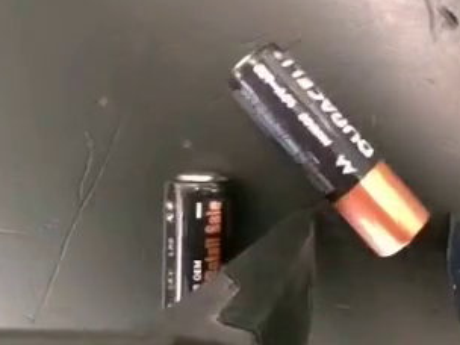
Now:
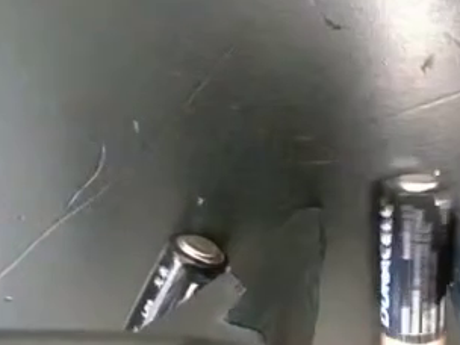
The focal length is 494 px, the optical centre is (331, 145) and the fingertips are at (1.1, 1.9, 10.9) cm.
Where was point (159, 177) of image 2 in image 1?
[143, 139]
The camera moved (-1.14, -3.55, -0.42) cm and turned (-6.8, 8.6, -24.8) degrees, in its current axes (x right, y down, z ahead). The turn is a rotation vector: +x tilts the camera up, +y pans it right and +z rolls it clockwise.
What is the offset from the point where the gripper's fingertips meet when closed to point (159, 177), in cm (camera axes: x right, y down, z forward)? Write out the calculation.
In image 1: (143, 139)
Lens distortion: small
Without the rotation = (143, 139) rotated by (6.8, -8.6, 24.8) degrees = (85, -23)
Parallax in y = -23 - 177 = -200 px
Pixels from centre = -23 - 145 = -168 px
Depth = (focal length * move down - pixels from centre * move ahead) / parallax = (494 * (-3.55) - (-168) * (-0.42)) / (-200) = (-1753.7 - 70.56) / (-200) = -1824.26 / (-200) = 9.1 cm
Right of the camera = (x - centre x) * depth / focal length = (159 - 331) * 9.1 / 494 = -3.2 cm
Down from the camera = (y - centre y) * depth / focal length = (177 - 145) * 9.1 / 494 = 0.6 cm
Offset = (right, down, depth) - fingertips = (-3.2, 0.6, 9.1) - (1.1, 1.9, 10.9) = (-4.3, -1.3, -1.8) cm
Between the fingers? no
